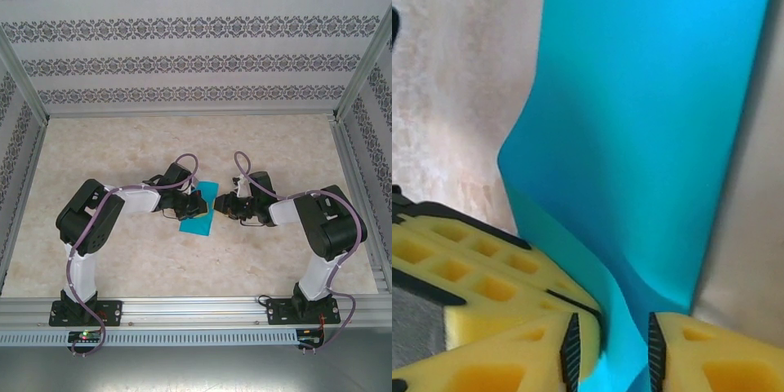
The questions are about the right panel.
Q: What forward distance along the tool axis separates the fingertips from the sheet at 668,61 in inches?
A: 1.5 inches
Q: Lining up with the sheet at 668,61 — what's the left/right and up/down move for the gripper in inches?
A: 0.5 inches right, then 1.9 inches up
